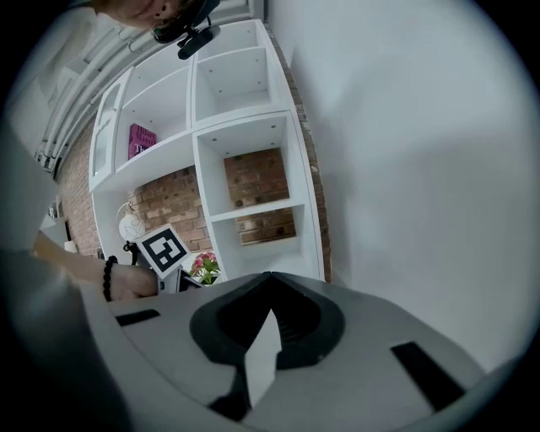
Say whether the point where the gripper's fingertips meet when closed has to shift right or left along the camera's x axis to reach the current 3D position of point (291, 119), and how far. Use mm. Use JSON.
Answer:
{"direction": "right", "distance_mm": 61}

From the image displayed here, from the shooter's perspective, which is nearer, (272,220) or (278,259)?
(278,259)

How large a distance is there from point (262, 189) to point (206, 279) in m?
0.467

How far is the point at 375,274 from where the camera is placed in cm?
32.5

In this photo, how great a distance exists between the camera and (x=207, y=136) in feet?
1.049

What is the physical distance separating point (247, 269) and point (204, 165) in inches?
16.16

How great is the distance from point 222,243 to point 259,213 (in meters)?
0.310

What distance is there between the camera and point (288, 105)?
296 millimetres

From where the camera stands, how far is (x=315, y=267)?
0.349m

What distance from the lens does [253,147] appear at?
48.3cm

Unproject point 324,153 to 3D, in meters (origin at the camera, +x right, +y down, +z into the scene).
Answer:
(0.249, -0.271, 0.550)

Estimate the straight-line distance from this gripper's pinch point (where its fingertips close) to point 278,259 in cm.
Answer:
45.8

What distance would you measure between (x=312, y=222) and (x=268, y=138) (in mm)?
334

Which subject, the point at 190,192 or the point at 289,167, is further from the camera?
the point at 190,192

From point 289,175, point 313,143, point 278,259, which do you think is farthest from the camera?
point 313,143

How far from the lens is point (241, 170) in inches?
24.74

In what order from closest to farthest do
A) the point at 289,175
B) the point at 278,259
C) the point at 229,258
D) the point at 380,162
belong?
the point at 380,162 < the point at 229,258 < the point at 289,175 < the point at 278,259

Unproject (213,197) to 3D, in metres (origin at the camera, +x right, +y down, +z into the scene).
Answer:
(-0.178, -0.043, 0.366)

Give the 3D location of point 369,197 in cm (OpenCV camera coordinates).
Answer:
(29.6, -4.3, 33.2)

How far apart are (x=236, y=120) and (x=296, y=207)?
33.4 cm

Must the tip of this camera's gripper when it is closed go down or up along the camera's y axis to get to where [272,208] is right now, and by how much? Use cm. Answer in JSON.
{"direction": "up", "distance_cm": 5.9}

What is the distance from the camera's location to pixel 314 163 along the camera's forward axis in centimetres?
64.5

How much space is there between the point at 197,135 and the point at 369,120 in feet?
1.572

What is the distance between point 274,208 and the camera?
0.326m

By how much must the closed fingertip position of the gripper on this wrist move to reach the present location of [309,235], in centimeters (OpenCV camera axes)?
(11.4, 1.8, 24.6)

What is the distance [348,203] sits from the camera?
0.446 meters

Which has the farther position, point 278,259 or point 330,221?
point 330,221
